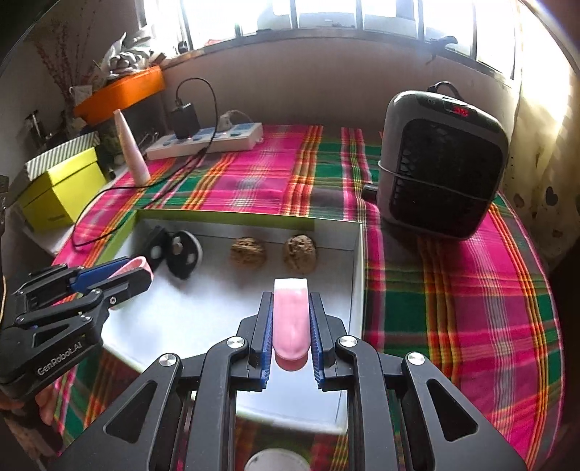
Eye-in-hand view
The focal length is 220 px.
### How much farther from the viewer is pixel (205, 123) than pixel (243, 166) in centimetres? Round it. Leave out the unit.
20

### how far apart pixel (243, 166) and pixel (149, 334)
Report lengths in centimetres. Round it. Leave out the unit.
25

### What is the distance between the camera and pixel (354, 91) in centimetres? Round it. Leave out the unit.
38

### does pixel (427, 255) exceed 13 cm in distance from the camera
yep

### Would you say pixel (211, 130) lies more than 92 cm from where the camera is?
nope

### Find the depth of pixel (149, 334). Report lengths in centimetres. Round it. Leave out the unit.
15

### What's the depth to pixel (278, 237) in centimetres? Round it. Leave out the unit.
20

